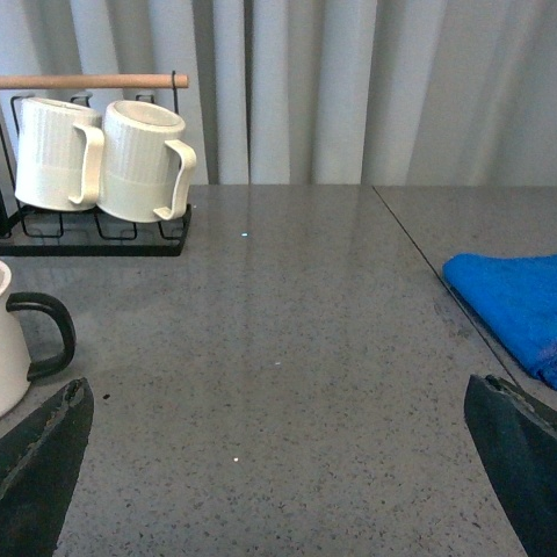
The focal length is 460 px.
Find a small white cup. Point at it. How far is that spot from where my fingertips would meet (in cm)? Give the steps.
Where the fingertips would meet: at (264, 388), depth ≈ 10.0 cm
Small white cup: at (60, 136), depth ≈ 43.2 cm
Forward = object depth − fingertip depth = 43.2 − 10.0 = 33.2 cm
Right of the fingertips ≈ -16.5 cm
Down from the fingertips ≈ -16.1 cm
Total distance = √(forward² + right² + down²) = √(33.2² + (-16.5)² + (-16.1)²) = 40.4 cm
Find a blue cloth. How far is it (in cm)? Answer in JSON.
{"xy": [537, 302], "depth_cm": 38.5}
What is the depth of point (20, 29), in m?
0.61
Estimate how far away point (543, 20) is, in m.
0.64
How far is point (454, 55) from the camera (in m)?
0.66
